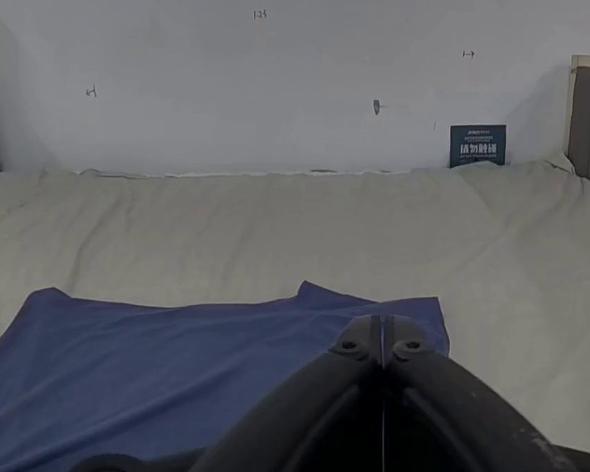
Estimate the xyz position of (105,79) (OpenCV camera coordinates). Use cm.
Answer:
(-66.5, -47.9, 119.5)

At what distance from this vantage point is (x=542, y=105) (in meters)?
0.975

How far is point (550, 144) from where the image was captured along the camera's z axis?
1.022m

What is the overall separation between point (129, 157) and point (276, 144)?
531 millimetres

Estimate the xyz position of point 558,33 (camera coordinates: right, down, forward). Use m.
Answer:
(0.757, -0.572, 0.866)

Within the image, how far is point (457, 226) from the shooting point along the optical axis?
71.0 centimetres

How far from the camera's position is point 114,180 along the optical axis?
1.148 m

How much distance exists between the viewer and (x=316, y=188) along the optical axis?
100.7 cm

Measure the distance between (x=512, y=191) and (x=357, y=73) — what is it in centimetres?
54.3

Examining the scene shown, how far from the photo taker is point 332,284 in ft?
1.982

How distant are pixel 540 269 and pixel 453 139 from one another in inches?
25.59

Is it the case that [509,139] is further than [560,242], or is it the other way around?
[509,139]

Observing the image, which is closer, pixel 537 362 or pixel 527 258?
pixel 537 362

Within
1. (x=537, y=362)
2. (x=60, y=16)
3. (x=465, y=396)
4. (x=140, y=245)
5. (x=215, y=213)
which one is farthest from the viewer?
(x=60, y=16)

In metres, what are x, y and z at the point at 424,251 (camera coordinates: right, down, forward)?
(0.216, 0.030, 0.650)

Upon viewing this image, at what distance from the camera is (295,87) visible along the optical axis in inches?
43.11

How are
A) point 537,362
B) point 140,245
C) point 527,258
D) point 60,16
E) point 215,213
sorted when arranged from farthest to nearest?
point 60,16
point 215,213
point 140,245
point 527,258
point 537,362

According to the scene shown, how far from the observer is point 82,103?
125.1 cm

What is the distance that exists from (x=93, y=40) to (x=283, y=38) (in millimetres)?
678

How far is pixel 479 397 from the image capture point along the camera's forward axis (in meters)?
0.071

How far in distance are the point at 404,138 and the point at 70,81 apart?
1172 millimetres

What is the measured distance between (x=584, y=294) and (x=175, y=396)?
0.545m
